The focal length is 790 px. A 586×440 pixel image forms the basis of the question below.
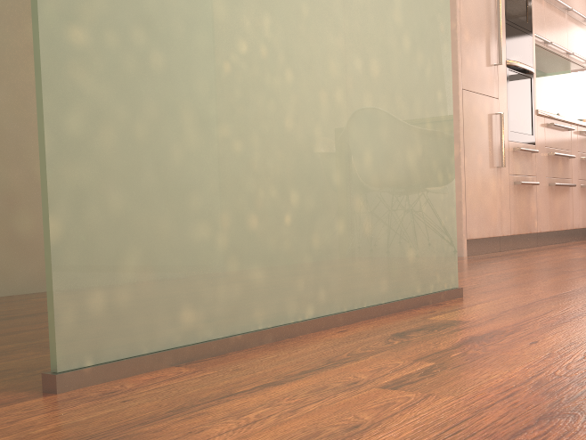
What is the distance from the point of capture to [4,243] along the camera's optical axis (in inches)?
111

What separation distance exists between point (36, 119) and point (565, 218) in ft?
12.8

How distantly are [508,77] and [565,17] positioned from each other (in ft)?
7.64

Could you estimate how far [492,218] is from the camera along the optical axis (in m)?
4.50

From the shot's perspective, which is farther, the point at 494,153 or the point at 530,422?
the point at 494,153

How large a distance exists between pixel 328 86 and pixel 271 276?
1.45 ft

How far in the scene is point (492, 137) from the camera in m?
4.52

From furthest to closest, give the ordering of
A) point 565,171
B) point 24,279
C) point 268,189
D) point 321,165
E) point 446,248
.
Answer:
point 565,171
point 24,279
point 446,248
point 321,165
point 268,189

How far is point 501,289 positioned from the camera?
7.67ft

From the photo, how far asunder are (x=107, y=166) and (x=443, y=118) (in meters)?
1.15

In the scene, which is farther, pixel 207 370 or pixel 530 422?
pixel 207 370

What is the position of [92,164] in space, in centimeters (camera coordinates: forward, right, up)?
(117, -29, 8)

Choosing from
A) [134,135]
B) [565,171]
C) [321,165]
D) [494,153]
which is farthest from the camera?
[565,171]

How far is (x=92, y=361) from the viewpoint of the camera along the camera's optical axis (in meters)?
1.16

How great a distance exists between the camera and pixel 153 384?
1.14m

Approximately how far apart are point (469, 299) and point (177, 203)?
1.05 meters

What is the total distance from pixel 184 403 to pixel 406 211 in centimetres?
104

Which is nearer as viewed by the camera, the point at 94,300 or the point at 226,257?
the point at 94,300

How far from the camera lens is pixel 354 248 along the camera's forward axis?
5.69 ft

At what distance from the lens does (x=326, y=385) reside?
3.53 feet

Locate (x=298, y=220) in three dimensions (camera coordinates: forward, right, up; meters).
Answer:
(1.57, 0.01, 0.00)

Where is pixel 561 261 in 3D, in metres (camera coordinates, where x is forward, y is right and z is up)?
(3.51, 1.22, -0.19)

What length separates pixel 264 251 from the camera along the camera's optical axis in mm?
1482
